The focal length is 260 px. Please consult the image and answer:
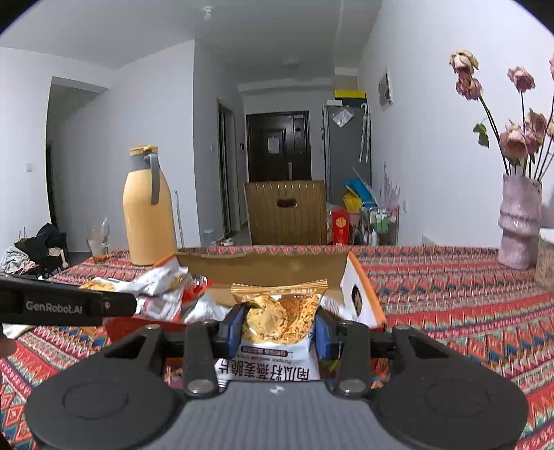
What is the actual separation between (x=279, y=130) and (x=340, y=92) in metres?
1.933

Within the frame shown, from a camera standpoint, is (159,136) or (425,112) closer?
(425,112)

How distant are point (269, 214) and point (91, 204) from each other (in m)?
3.172

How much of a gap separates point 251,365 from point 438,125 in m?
1.503

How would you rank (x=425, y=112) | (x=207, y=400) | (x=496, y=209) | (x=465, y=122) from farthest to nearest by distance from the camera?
(x=425, y=112), (x=465, y=122), (x=496, y=209), (x=207, y=400)

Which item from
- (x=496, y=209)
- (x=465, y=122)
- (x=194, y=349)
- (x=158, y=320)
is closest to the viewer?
(x=194, y=349)

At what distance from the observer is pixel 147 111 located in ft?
8.180

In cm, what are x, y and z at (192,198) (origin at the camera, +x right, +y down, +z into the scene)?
(-96.3, -58.5, 276.4)

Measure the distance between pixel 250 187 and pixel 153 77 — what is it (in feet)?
8.371

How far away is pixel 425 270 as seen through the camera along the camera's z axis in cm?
50.4

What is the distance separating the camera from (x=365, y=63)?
7.819 ft

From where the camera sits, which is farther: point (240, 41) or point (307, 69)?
point (307, 69)

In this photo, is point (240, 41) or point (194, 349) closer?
point (194, 349)

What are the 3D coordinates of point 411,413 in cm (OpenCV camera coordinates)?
(2.9, 3.5, 4.2)

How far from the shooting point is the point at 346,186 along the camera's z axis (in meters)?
2.711

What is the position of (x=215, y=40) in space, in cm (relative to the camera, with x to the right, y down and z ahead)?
(-77.3, -259.0, 233.4)

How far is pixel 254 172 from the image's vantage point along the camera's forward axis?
481.5cm

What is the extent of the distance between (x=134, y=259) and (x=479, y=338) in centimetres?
76.1

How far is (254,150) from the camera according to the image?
4.698 m

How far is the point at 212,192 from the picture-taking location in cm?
321.4

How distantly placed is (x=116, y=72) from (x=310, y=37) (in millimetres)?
2606

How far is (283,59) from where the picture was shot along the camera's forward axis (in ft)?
10.079

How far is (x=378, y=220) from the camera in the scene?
1.871 m
